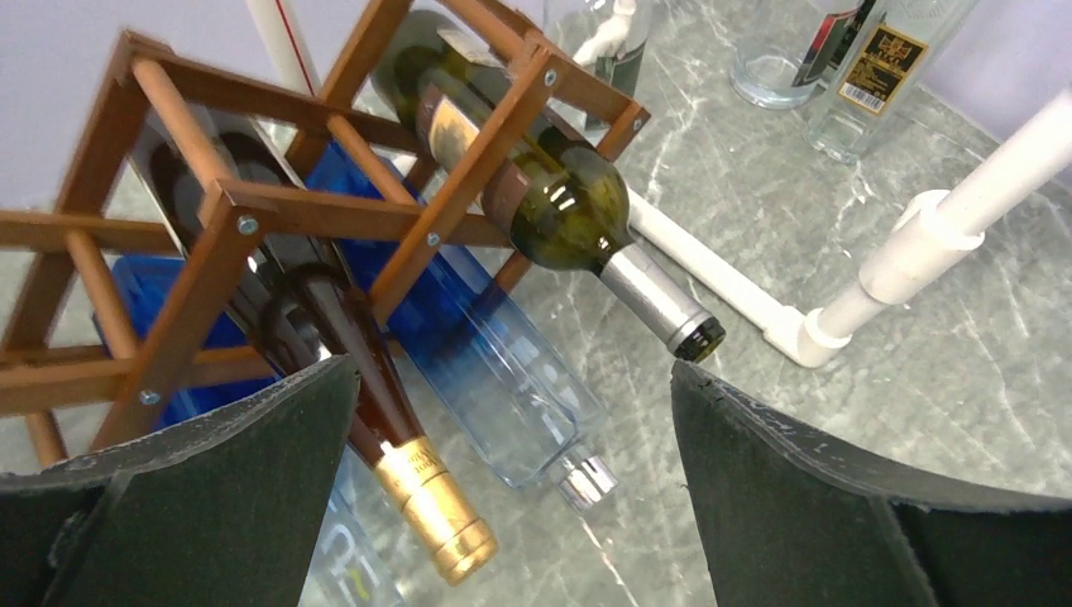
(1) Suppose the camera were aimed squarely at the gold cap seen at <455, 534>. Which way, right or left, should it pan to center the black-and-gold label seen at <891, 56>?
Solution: right
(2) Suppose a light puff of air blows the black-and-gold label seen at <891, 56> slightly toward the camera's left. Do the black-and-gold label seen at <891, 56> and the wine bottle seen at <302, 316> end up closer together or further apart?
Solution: closer together
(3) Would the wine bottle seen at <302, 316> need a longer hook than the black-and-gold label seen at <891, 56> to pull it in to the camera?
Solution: no
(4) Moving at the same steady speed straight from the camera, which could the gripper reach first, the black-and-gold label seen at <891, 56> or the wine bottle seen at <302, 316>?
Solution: the wine bottle
